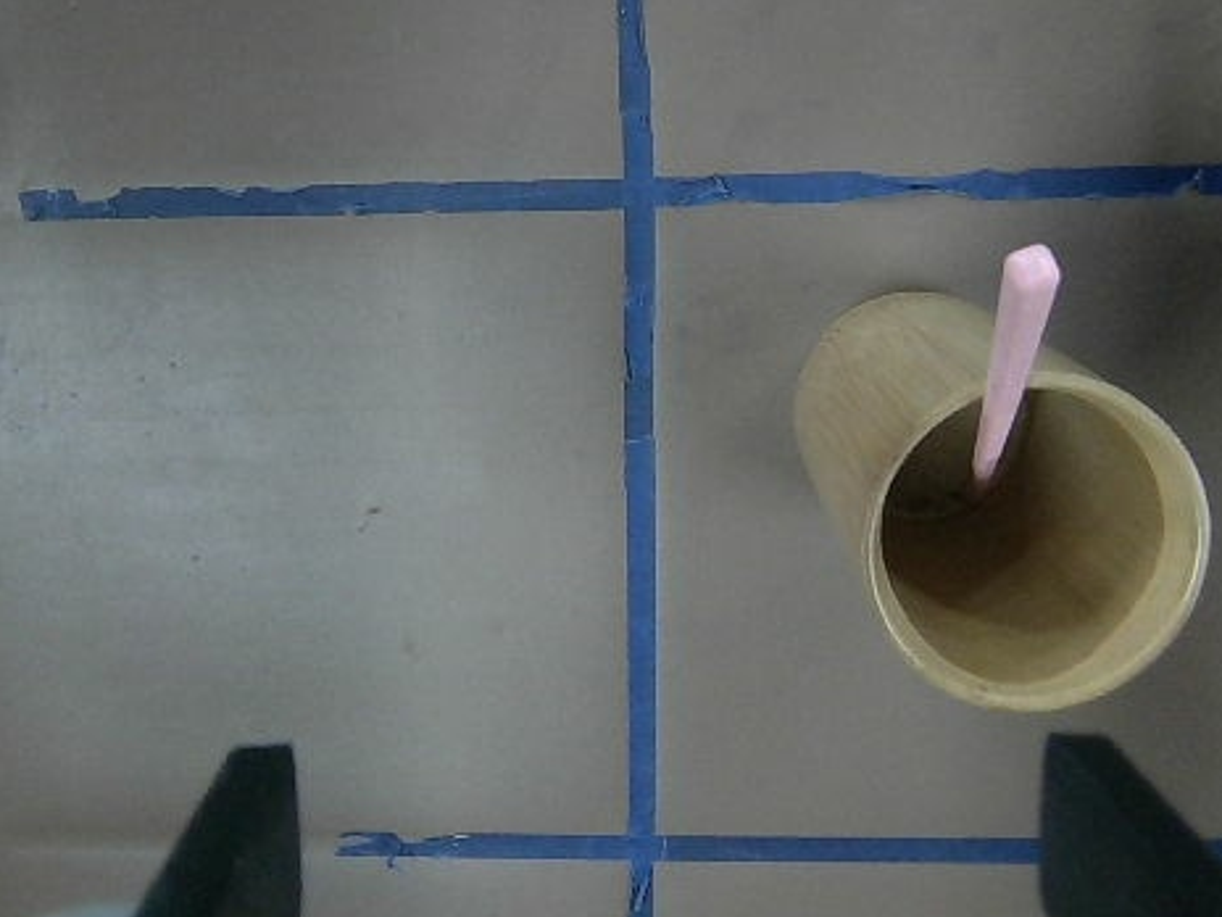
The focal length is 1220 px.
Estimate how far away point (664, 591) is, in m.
0.424
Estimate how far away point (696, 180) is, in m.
0.397
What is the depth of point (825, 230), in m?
0.398
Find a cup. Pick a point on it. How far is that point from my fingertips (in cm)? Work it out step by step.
Where the fingertips would meet: pixel (664, 776), depth ≈ 16.0 cm
Cup: pixel (1031, 591), depth ≈ 33.7 cm
Ahead = object depth − fingertip depth = 33.7 − 16.0 = 17.7 cm
Right of the fingertips ≈ 11.3 cm
Down from the fingertips ≈ 1.5 cm
Straight-line distance = √(ahead² + right² + down²) = √(17.7² + 11.3² + 1.5²) = 21.1 cm
